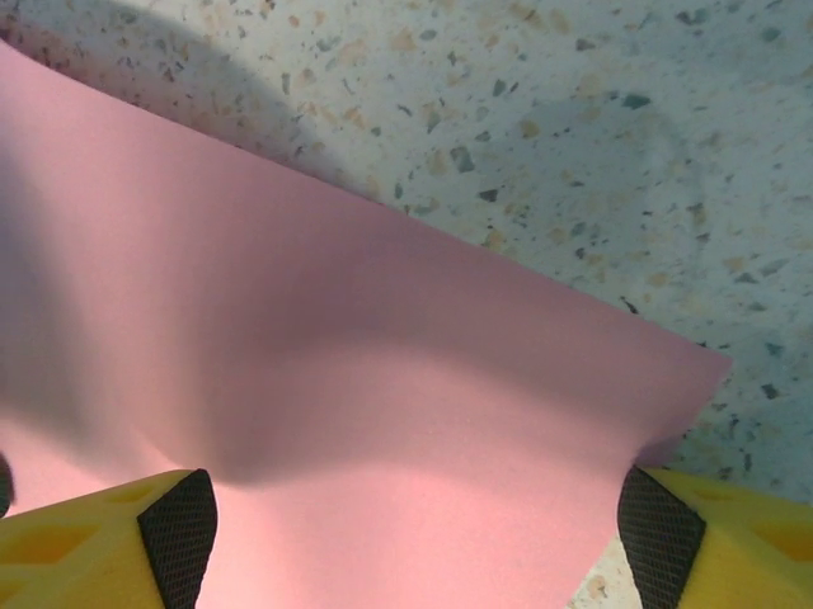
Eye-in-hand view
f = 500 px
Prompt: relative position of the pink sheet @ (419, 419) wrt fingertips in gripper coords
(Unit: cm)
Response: Right: 0.1 centimetres, up: 1.0 centimetres, forward: 1.0 centimetres

